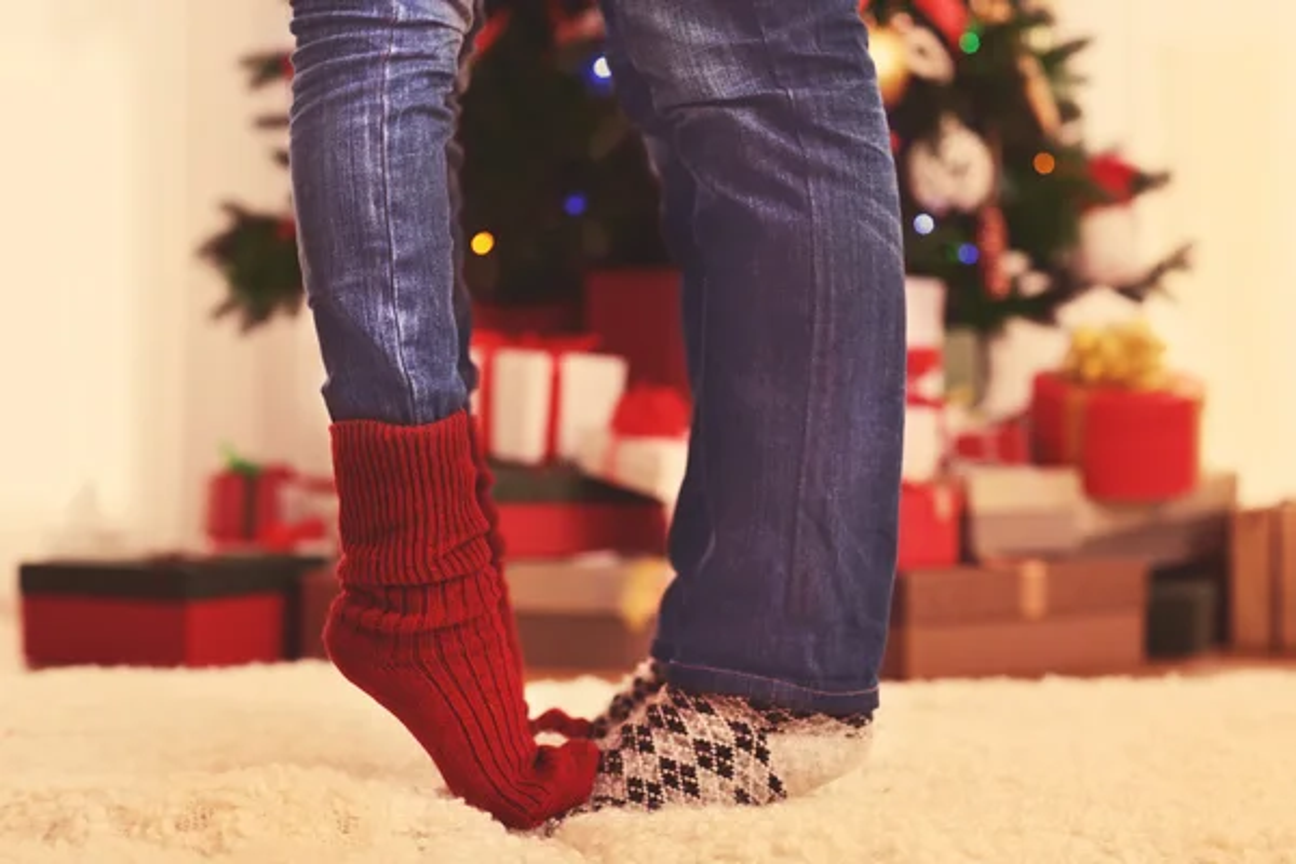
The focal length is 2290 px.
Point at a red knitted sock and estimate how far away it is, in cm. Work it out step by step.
Pixel: (437, 621)
Edges: (359, 422), (519, 824)
Span in pixels = sqrt((519 - 359)^2 + (824 - 422)^2) = 433 px
True span ≈ 33.1 cm
Distance from the camera = focal length * true span / span in pixels = 2290 * 33.1 / 433 = 175.1 cm
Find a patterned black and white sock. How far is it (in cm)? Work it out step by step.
Pixel: (722, 752)
Edges: (601, 761), (869, 741)
Span in pixels = sqrt((869 - 601)^2 + (761 - 741)^2) = 269 px
True span ≈ 21.4 cm
Distance from the camera = focal length * true span / span in pixels = 2290 * 21.4 / 269 = 182.2 cm
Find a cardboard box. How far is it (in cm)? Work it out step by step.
Pixel: (1018, 621)
Edges: (893, 629), (1143, 612)
Span in pixels = sqrt((1143 - 893)^2 + (629 - 612)^2) = 251 px
True span ≈ 30.4 cm
Distance from the camera = focal length * true span / span in pixels = 2290 * 30.4 / 251 = 277.4 cm
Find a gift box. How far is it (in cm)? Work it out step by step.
Pixel: (160, 610)
Edges: (22, 616), (294, 605)
Span in pixels = sqrt((294 - 22)^2 + (616 - 605)^2) = 272 px
True span ≈ 31.9 cm
Distance from the camera = focal length * true span / span in pixels = 2290 * 31.9 / 272 = 268.6 cm
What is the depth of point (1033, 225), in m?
3.102
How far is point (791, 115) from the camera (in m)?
1.800
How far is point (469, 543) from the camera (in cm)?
176.3
